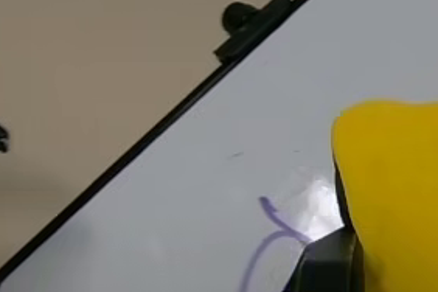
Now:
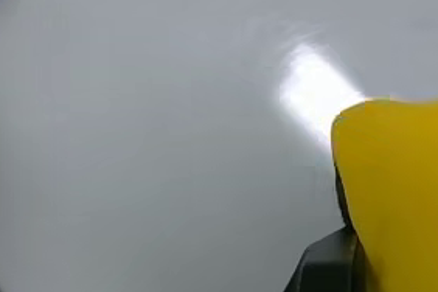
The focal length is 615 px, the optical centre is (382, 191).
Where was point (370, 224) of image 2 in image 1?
moved
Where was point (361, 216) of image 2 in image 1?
moved
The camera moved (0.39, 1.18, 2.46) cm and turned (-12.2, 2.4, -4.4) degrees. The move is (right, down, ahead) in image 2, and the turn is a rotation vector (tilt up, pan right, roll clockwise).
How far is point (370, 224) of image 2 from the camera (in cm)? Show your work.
Same point in image 1: it moved, so can't triangulate
Depth ≈ 9.5 cm
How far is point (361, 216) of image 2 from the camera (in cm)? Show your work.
Same point in image 1: it moved, so can't triangulate
Depth ≈ 9.6 cm
